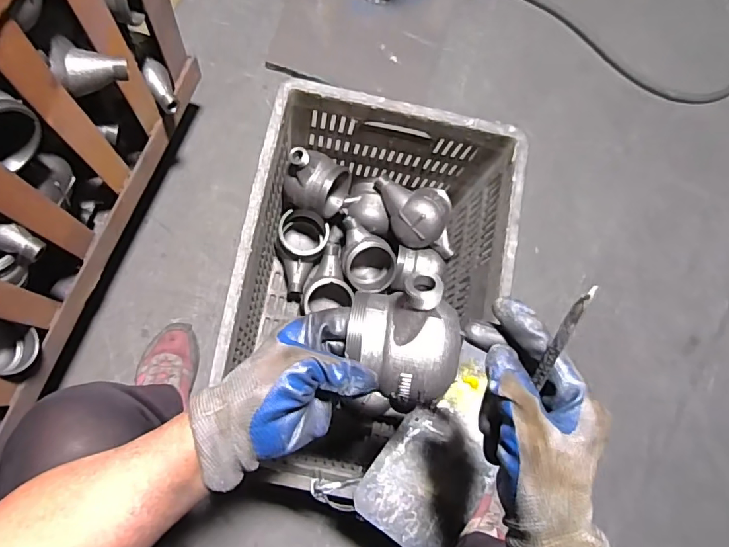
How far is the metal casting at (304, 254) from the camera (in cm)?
79.4
